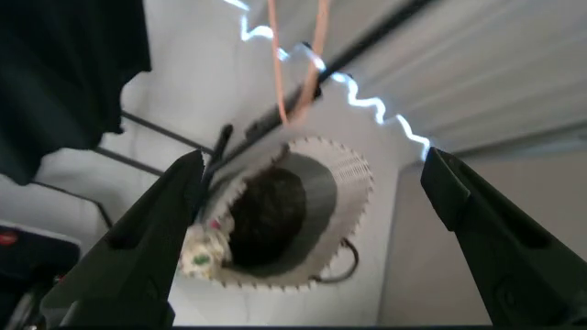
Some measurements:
<question>Measure the point at <285, 84> to the point at <302, 313>, straight line. In feet, please. A rough figure will do.</question>
<answer>3</answer>
<question>Is the point at <285, 84> less than 3 feet out from the lens?</question>
<answer>No.</answer>
<question>Which of the point at <297, 16> or the point at <422, 224> is the shorter distance from the camera?</question>
<answer>point at <297, 16></answer>
<question>Is the point at <324, 133> farther from the camera than the point at <213, 236>?</question>
<answer>Yes.</answer>
<question>How far away from the viewer does the point at <411, 234> sit (feet)? A rough figure will do.</question>
<answer>4</answer>
<question>Find out if the point at <302, 313> is farther than 2 feet from the camera</question>
<answer>Yes.</answer>
<question>How far is the point at <411, 234> to the point at <297, 16> (feet)? A rough figure will do.</question>
<answer>3</answer>
<question>The point at <213, 236> is how far from the point at <324, 133> (feet)? A rough figure will do.</question>
<answer>3</answer>
